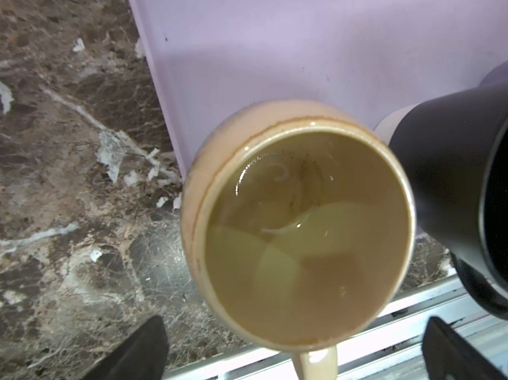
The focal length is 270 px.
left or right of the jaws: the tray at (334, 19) right
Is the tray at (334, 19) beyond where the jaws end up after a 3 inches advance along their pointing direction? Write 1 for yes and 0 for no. 1
